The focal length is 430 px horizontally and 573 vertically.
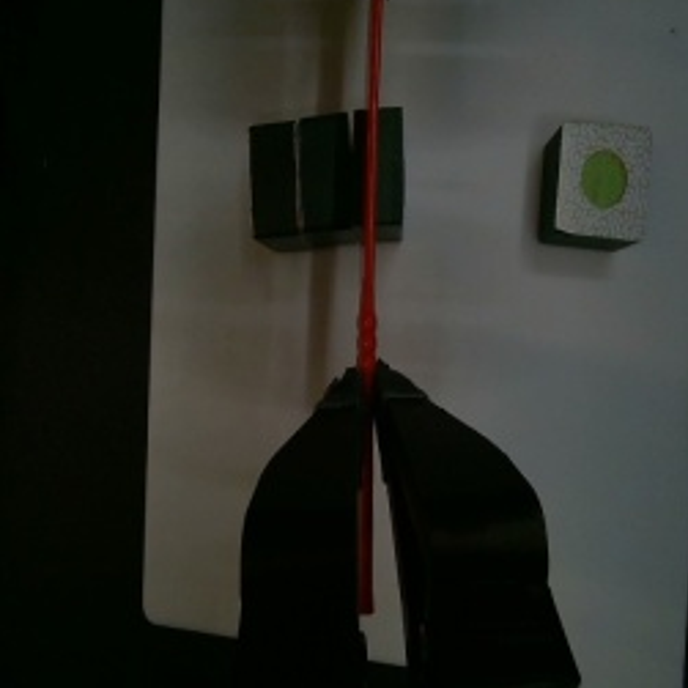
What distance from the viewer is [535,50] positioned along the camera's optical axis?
0.202m

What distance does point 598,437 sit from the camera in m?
0.203

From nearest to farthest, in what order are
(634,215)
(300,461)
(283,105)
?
(300,461)
(634,215)
(283,105)

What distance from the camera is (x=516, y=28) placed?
0.203 meters

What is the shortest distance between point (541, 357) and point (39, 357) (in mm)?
266

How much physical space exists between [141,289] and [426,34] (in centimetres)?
17.6

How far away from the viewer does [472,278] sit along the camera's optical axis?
0.208 m

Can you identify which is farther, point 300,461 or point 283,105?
point 283,105

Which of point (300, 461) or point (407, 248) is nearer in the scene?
point (300, 461)

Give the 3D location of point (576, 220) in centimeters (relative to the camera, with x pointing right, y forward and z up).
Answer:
(10.0, 18.1, 4.0)

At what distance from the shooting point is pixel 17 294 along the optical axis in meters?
0.238

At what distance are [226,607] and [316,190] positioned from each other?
0.169 metres

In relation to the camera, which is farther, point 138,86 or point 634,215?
point 138,86

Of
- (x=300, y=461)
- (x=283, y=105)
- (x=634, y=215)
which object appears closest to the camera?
(x=300, y=461)

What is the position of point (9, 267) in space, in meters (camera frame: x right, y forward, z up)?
(-0.187, 0.239, 0.032)

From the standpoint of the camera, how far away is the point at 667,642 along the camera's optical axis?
201mm

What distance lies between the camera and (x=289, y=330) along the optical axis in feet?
0.723

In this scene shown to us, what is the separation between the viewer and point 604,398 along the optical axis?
202 millimetres

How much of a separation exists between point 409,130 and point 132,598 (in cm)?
23.7

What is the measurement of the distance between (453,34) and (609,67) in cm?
7.4

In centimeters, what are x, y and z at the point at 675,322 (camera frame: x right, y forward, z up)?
(15.6, 19.8, 0.8)

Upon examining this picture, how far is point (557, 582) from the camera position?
0.207 metres

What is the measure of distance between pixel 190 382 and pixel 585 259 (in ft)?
0.666
